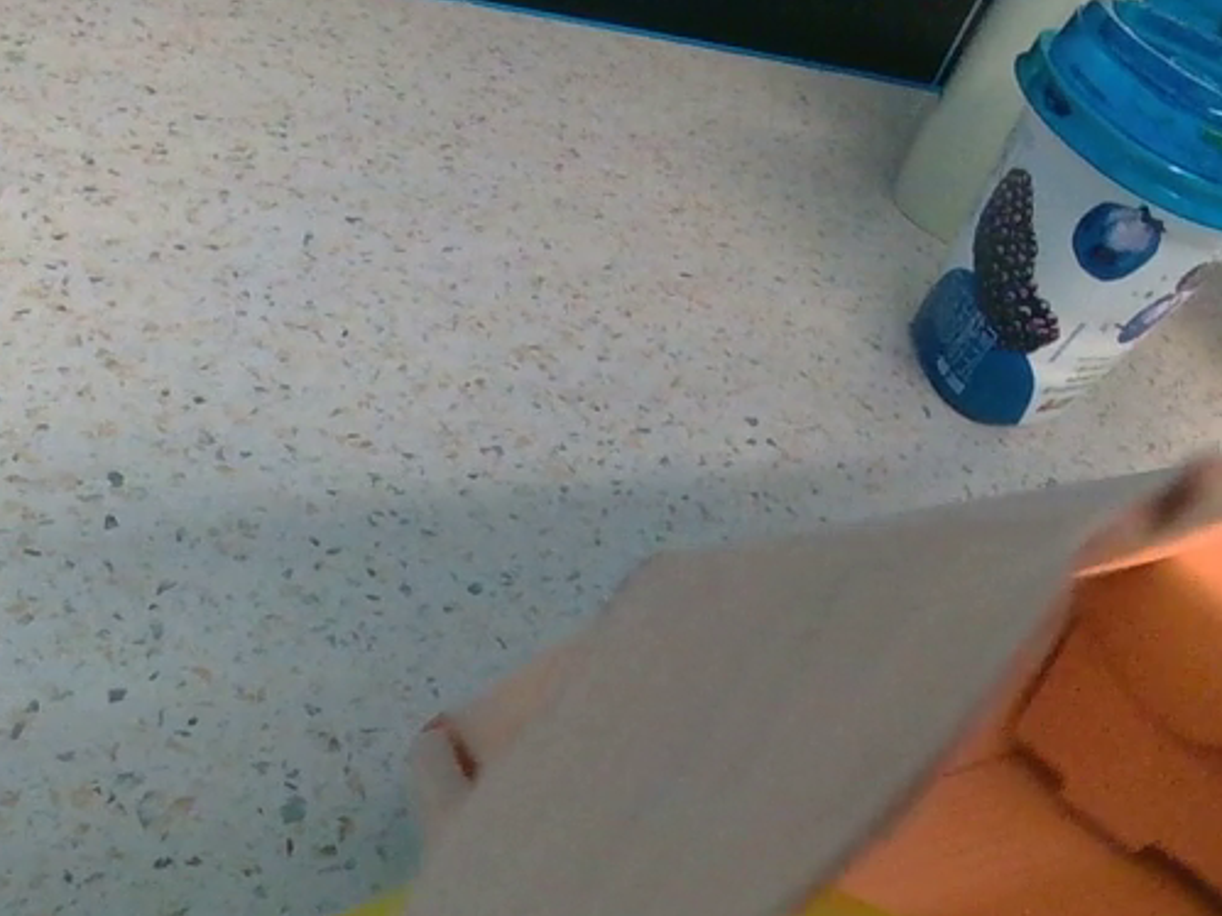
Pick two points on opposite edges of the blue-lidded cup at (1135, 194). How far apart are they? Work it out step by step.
Physical size ≈ 8.8 cm
Endpoints: (1035, 39), (1197, 290)
Apparent size = √((1197 - 1035)² + (290 - 39)²) = 299 px
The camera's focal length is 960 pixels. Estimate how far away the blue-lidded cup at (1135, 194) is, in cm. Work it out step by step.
Depth = focal length × physical size / apparent size = 960 × 8.8 / 299 = 28.3 cm
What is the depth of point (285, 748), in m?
0.176
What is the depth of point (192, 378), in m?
0.227
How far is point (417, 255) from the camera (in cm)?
28.4
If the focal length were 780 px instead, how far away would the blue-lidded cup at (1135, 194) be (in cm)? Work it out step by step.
Depth = focal length × physical size / apparent size = 780 × 8.8 / 299 = 23.0 cm
